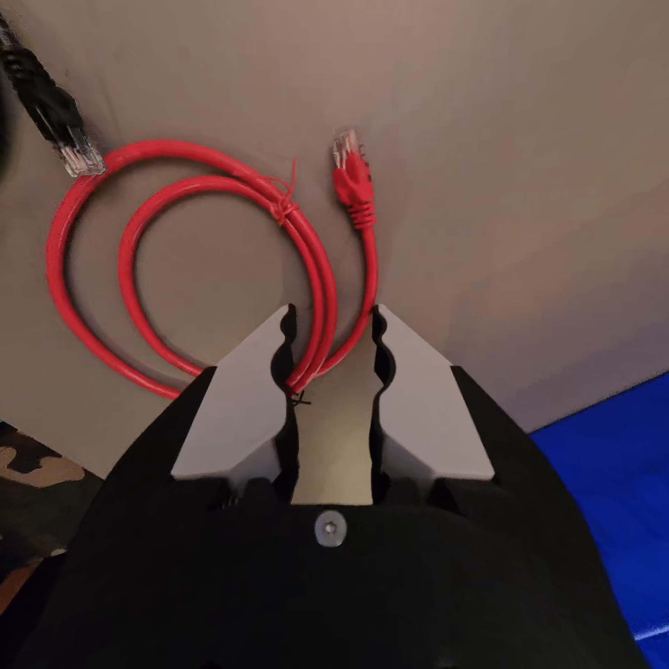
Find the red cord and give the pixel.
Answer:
(76, 323)

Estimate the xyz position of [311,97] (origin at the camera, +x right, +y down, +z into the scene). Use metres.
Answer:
(-0.010, -0.100, 0.119)

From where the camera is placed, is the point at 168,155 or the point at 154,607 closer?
the point at 154,607

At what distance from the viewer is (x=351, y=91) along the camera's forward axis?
11.9cm

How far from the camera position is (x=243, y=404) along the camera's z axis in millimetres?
78

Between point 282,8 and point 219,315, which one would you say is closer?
point 282,8

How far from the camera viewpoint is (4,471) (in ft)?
0.700

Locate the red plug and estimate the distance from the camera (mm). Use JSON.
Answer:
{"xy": [353, 173], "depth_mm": 123}

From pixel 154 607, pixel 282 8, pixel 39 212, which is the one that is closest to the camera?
pixel 154 607

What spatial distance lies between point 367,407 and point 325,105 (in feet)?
0.535

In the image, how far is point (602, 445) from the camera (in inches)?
6.65

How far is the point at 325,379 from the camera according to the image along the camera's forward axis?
176mm

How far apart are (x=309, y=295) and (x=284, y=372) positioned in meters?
0.061

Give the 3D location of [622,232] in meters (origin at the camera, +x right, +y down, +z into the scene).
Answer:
(0.153, -0.054, 0.149)

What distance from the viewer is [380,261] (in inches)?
5.83

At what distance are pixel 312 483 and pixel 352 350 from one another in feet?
0.377

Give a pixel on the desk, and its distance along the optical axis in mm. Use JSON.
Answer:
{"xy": [507, 145], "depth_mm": 130}

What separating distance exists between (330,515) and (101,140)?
6.60 inches

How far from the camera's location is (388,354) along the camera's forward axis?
99 mm

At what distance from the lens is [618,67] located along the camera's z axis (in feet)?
0.395
